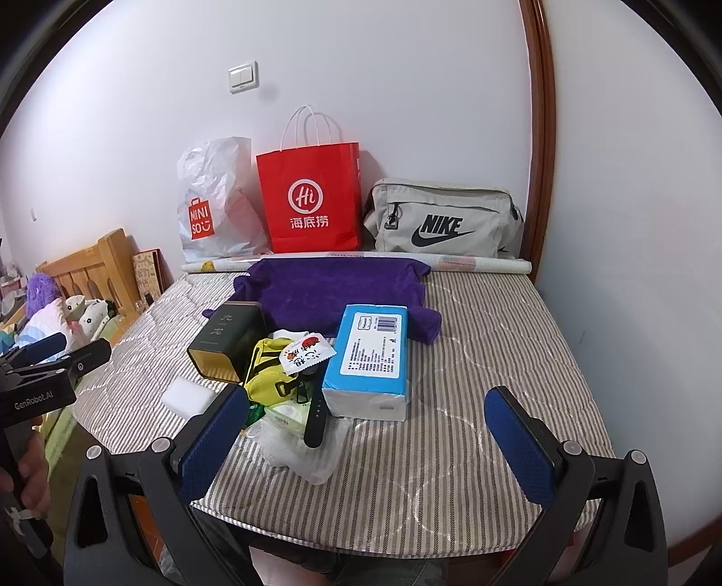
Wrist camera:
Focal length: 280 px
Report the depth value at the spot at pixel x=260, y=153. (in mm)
645 millimeters
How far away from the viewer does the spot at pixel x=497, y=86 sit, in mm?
492 millimeters
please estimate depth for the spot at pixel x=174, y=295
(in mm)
580 millimeters
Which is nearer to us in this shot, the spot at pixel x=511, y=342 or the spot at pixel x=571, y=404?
The spot at pixel x=571, y=404
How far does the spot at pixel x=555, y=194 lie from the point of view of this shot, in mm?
567 millimeters
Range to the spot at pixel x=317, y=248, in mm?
675 millimeters
